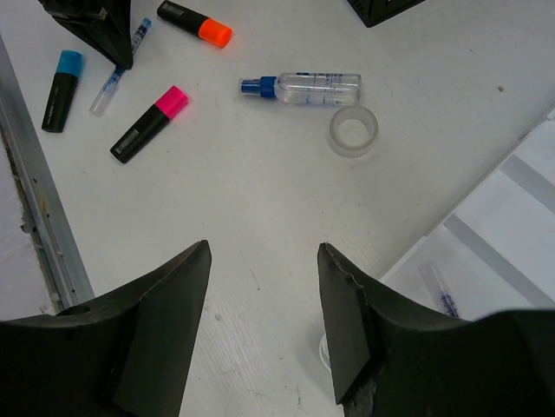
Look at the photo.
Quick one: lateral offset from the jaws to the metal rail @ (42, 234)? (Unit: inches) Left by 10.2 inches.
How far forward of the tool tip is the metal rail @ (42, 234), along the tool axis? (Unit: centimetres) 13.6 centimetres.
